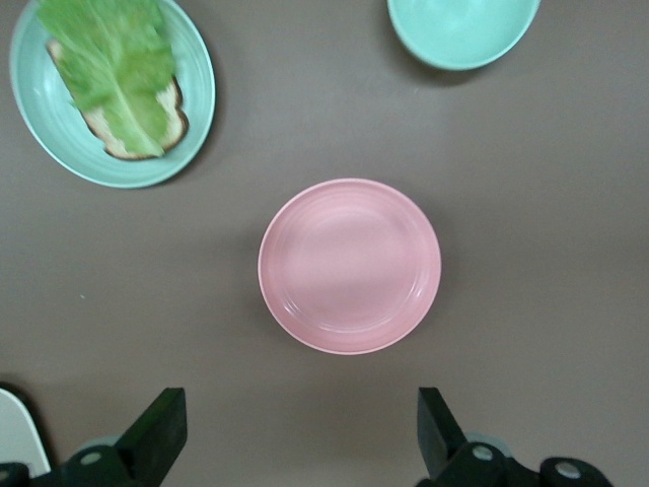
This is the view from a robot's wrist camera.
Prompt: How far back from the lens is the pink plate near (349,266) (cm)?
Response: I'd say 44.7 cm.

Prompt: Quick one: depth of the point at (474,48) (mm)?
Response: Estimated at 378 mm.

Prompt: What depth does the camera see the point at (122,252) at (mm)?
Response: It's about 447 mm away.

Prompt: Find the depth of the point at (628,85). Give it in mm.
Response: Approximately 403 mm.

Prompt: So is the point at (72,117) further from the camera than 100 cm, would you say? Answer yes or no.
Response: no

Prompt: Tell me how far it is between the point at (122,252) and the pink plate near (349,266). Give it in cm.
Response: About 26.0 cm apart.

